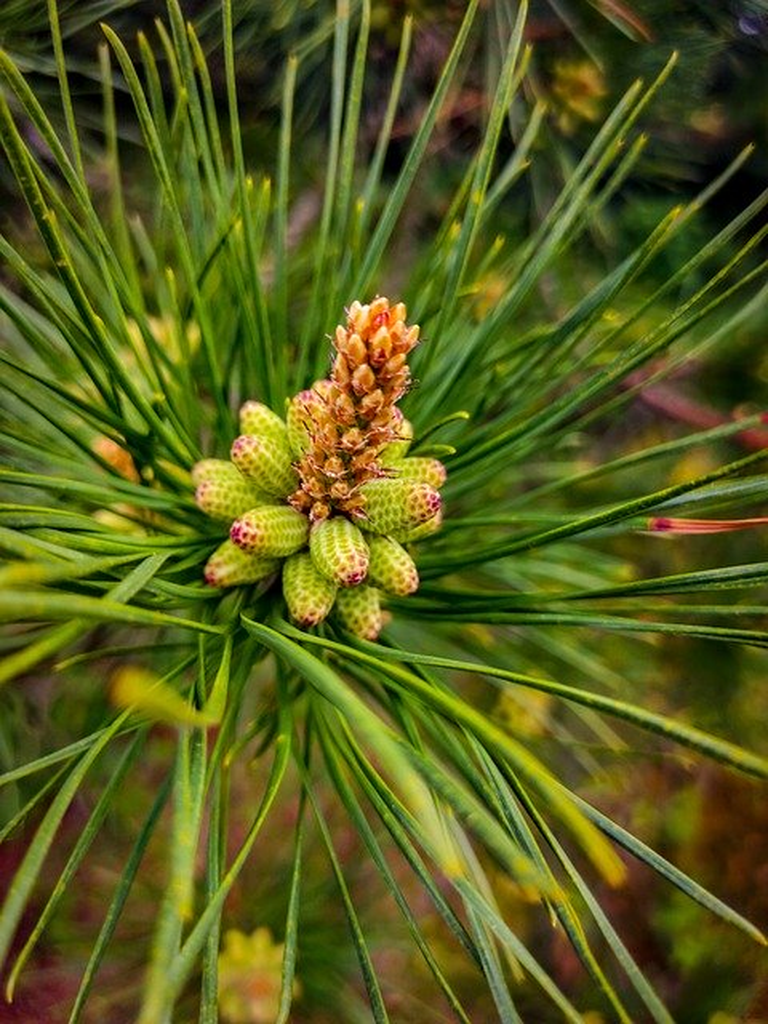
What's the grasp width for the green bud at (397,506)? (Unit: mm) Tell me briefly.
8 millimeters or so.
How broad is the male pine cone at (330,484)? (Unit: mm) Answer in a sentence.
I'd say 38 millimeters.
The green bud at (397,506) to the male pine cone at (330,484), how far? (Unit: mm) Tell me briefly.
Approximately 12 millimeters.
